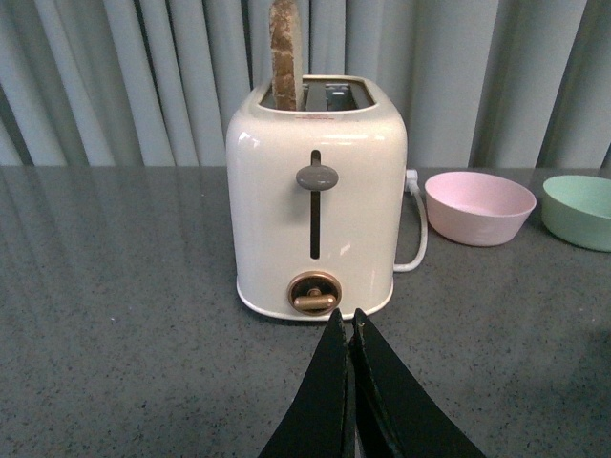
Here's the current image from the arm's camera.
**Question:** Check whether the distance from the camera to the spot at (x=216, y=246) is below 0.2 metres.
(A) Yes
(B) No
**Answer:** B

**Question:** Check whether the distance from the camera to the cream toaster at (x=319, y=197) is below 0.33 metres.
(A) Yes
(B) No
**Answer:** A

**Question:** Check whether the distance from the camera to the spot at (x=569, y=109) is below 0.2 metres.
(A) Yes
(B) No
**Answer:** B

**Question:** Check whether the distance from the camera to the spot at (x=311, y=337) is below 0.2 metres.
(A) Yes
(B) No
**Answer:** B

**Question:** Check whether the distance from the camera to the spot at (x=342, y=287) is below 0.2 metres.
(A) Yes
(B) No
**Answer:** B

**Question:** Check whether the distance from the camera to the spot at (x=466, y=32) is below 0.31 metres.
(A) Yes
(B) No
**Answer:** B

